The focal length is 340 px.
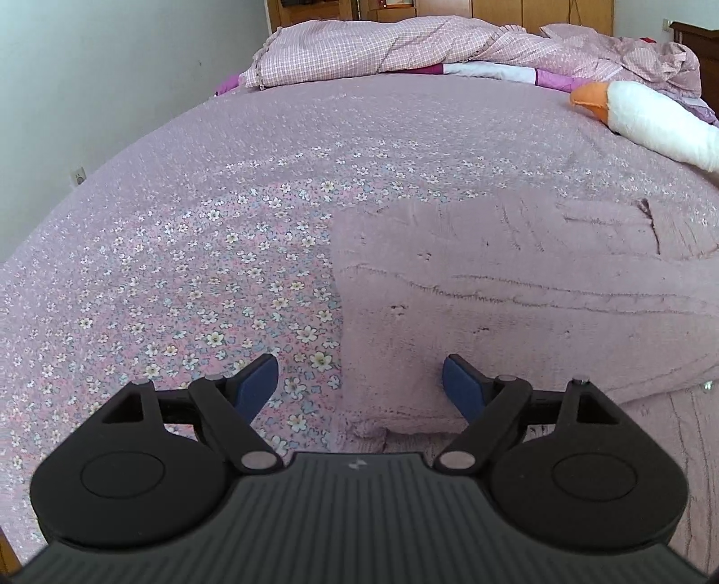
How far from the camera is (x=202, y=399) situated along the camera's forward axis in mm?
82

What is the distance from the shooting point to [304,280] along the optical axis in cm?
22.9

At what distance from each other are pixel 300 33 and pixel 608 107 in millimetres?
952

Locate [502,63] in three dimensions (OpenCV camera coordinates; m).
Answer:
(0.426, -0.663, 0.785)

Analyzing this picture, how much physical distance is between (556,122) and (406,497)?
2.080 feet

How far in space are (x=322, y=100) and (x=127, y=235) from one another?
0.468 metres

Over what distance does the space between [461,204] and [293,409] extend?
21.8cm

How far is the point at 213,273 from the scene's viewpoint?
244mm

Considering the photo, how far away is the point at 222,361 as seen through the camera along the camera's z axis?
0.605ft

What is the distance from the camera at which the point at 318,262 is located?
0.242 m

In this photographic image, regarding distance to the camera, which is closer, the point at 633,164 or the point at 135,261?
the point at 135,261

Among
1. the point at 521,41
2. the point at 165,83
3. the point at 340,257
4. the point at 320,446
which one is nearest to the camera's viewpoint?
the point at 320,446

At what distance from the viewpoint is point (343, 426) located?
5.91 inches

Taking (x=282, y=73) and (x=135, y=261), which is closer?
(x=135, y=261)

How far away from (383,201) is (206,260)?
0.160 metres

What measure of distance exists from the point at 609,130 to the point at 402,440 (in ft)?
2.228

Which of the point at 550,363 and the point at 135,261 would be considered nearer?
the point at 550,363

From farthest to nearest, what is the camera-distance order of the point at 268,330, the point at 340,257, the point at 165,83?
the point at 165,83 > the point at 340,257 > the point at 268,330

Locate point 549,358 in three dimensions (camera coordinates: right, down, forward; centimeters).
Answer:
(10.2, 4.1, 15.9)

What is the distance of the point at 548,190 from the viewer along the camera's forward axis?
30.0 cm

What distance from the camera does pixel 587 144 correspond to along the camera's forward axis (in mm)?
400

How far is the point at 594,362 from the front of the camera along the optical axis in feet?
0.506

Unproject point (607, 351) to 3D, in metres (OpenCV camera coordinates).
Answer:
(0.149, 0.041, 0.160)
